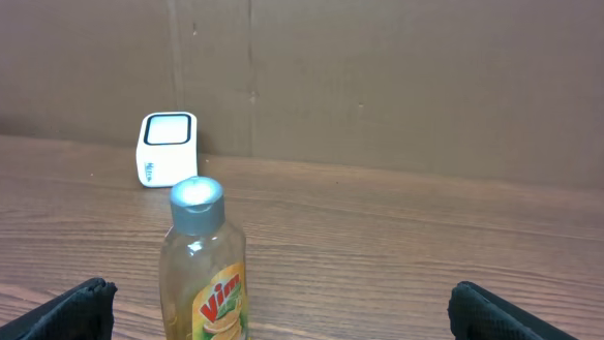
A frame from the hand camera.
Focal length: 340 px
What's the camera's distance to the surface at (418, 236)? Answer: 44.0 cm
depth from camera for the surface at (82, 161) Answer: 59.6 cm
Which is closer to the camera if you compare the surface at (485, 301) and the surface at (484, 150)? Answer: the surface at (485, 301)
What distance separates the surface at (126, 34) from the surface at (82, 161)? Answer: 24.4 cm
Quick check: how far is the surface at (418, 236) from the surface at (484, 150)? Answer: 25.1 cm
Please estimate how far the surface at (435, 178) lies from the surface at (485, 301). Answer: 55.5 cm
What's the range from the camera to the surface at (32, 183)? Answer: 51.4 cm
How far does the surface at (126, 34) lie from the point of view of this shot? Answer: 58.9 cm
